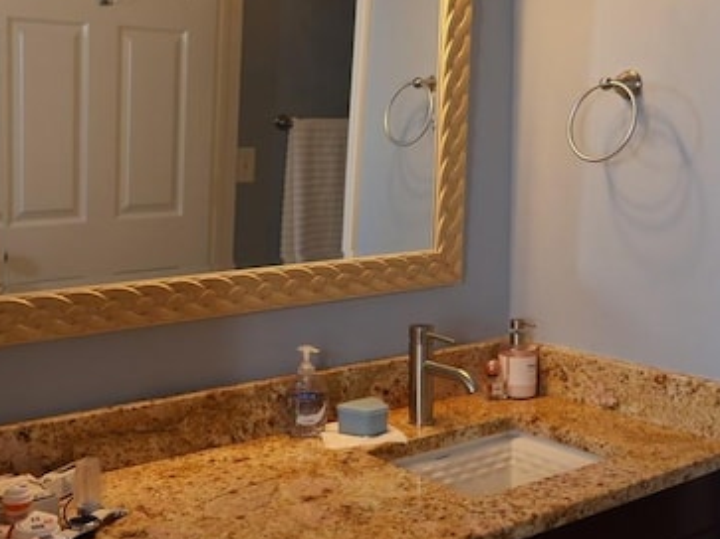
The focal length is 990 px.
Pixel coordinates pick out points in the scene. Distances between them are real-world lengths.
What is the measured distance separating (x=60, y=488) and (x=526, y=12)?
1290 mm

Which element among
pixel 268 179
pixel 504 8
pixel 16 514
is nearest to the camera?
pixel 16 514

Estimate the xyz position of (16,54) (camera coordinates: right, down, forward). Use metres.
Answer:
(-0.49, -0.31, 1.41)

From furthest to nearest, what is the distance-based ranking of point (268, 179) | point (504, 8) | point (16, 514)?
point (504, 8) > point (268, 179) > point (16, 514)

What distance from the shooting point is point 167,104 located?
5.17 ft

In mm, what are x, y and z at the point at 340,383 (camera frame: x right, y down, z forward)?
(-37, 209, 1838)

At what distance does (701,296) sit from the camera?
1.80 metres

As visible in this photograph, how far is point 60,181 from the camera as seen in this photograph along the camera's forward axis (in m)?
1.48

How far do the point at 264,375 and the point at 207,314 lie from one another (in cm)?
18

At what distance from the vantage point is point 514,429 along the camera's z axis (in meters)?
1.90

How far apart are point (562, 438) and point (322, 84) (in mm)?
780

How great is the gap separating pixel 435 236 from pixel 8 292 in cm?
85

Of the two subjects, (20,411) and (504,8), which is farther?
(504,8)

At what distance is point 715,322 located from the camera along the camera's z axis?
1789 millimetres

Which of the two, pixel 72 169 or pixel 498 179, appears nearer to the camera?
pixel 72 169

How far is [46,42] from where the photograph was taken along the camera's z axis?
143 centimetres

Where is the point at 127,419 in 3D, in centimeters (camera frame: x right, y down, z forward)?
(-36, 23, 156)

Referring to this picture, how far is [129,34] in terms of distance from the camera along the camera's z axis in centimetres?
151

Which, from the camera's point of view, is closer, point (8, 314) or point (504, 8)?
point (8, 314)

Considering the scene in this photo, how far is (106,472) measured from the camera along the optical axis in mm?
1547

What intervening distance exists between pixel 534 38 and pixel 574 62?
4.4 inches

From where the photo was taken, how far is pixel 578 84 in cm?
195

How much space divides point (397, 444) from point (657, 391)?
20.4 inches
